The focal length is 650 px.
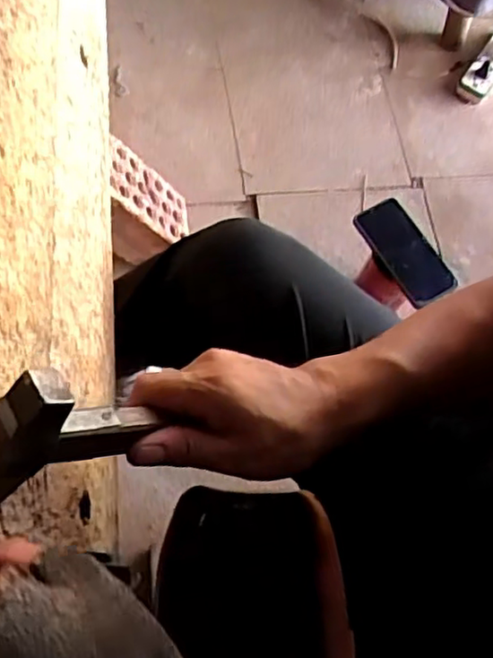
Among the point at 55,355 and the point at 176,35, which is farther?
the point at 176,35

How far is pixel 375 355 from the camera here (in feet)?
1.400

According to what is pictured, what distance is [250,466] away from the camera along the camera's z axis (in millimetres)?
375

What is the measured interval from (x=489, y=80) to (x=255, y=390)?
1069mm

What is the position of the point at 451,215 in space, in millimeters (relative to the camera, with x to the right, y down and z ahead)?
(349, -193, 1109)

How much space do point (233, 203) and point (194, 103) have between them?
0.702 ft

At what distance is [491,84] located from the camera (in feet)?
3.977

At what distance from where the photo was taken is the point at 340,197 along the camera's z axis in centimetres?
111.7

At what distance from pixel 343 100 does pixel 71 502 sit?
99.6 cm

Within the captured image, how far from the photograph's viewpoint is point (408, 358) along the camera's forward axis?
0.424m

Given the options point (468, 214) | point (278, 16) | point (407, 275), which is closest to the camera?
point (407, 275)

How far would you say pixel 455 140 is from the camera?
118.5cm

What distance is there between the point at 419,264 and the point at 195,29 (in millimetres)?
656

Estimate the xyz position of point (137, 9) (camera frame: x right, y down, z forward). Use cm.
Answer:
(-20.4, -59.7, 120.3)

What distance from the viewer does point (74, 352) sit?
438mm

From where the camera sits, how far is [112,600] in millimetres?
257

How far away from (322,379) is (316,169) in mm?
791

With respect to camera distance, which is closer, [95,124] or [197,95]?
[95,124]

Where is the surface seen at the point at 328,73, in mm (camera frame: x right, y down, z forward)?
(153, -477, 1211)

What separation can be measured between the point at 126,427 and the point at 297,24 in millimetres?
1122

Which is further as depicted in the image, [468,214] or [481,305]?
[468,214]

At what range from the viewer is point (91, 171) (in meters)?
0.540

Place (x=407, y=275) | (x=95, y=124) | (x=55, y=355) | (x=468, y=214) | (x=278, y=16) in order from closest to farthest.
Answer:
(x=55, y=355), (x=95, y=124), (x=407, y=275), (x=468, y=214), (x=278, y=16)
